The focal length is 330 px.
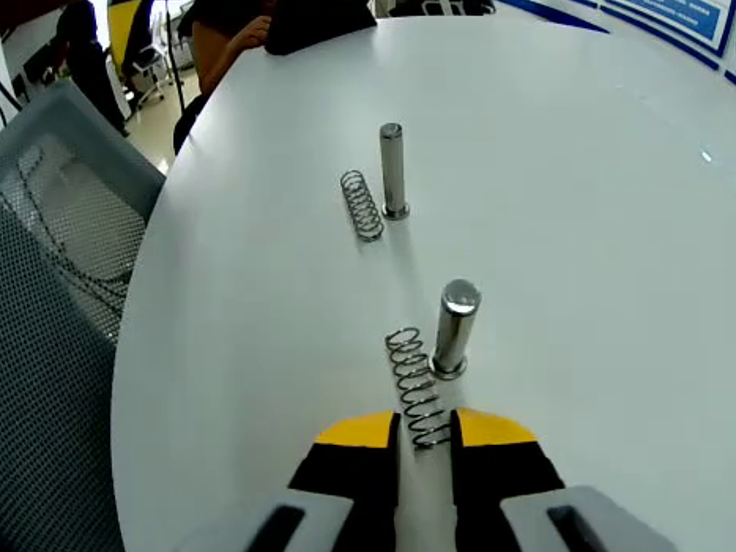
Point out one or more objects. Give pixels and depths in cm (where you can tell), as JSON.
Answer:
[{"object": "mesh chair", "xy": [29, 292]}, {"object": "pin", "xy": [454, 325], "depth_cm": 9.7}]

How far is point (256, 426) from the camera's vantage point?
131mm

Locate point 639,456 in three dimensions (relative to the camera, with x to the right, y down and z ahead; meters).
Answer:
(0.114, 0.085, 0.094)

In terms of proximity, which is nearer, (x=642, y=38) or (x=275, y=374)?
(x=275, y=374)

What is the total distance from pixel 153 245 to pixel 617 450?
0.994 feet

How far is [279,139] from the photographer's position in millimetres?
269

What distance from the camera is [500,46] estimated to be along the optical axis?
0.404m

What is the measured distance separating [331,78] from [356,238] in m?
0.271

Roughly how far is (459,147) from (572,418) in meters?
0.201

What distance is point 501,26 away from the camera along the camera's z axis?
0.504 m

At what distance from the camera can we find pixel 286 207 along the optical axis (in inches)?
8.33

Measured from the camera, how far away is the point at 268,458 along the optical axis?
0.123 m

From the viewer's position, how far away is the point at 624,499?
85 millimetres

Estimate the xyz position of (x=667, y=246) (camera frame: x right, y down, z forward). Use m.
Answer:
(0.197, -0.016, 0.154)

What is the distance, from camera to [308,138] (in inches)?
10.38

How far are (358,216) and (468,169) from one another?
0.088m

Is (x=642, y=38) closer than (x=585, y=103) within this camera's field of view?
No

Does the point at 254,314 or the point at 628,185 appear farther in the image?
the point at 628,185
